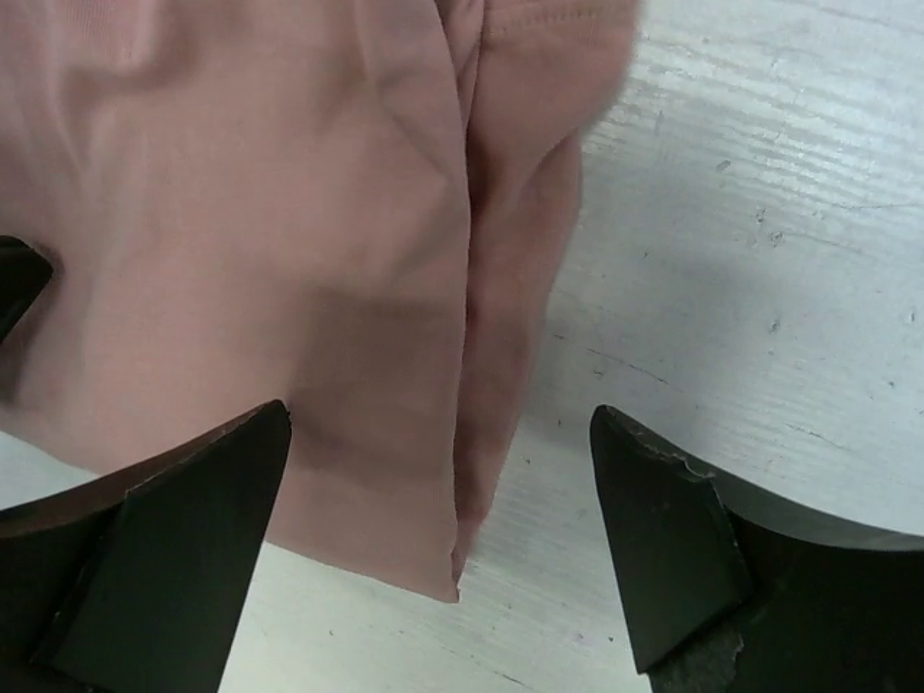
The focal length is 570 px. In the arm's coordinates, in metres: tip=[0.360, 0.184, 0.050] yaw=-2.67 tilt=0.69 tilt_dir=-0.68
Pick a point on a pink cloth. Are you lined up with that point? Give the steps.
Pink cloth: at (306, 202)
Spot straight below the gripper: (443, 413)
Gap right in the picture ~ -0.038 m
Gap up in the picture ~ 0.054 m
Picture right, in the arm's axes = (cos(yaw), sin(yaw)) = (cos(-2.67), sin(-2.67)) = (-0.891, -0.454)
Picture up, in the arm's axes = (-sin(yaw), cos(yaw)) = (0.454, -0.891)
Move = gap right * picture right + gap up * picture up = -0.038 * (-0.891, -0.454) + 0.054 * (0.454, -0.891) = (0.058, -0.031) m
Goal = tip + move = (0.360, 0.184) + (0.058, -0.031) = (0.418, 0.153) m
Length of the move = sqrt(0.058**2 + (-0.031)**2) = 0.066 m
Lined up (within 0.02 m)? 0.066 >= 0.02, so no
